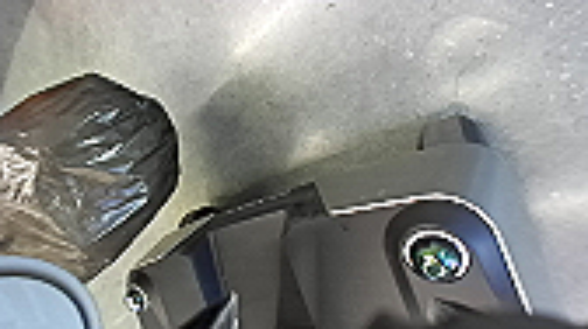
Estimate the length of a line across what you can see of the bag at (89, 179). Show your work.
True span ≈ 30.8 cm
Edge pixels: (89, 75), (89, 278)
Apparent span = 278 - 75 = 203 px
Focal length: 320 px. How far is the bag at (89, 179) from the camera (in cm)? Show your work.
Distance = focal length · true span / apparent span = 320 · 30.8 / 203 = 48.6 cm
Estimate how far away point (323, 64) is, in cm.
58.1
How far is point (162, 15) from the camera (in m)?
0.734
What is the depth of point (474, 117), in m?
0.492
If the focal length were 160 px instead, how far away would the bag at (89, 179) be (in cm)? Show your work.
Distance = focal length · true span / apparent span = 160 · 30.8 / 203 = 24.3 cm
